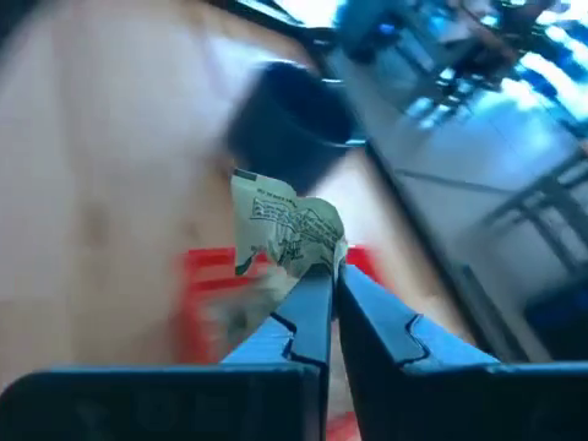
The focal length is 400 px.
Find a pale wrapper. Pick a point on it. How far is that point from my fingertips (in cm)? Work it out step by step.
Where the fingertips would meet: at (343, 286), depth ≈ 10.9 cm
Pale wrapper: at (288, 226), depth ≈ 11.0 cm
Ahead = object depth - fingertip depth = 11.0 - 10.9 = 0.1 cm
Right of the fingertips ≈ -1.5 cm
Down from the fingertips ≈ -1.7 cm
Straight-line distance = √(ahead² + right² + down²) = √(0.1² + (-1.5)² + (-1.7)²) = 2.3 cm
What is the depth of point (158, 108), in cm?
34.8
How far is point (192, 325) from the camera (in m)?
0.20
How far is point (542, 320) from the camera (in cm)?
237.5
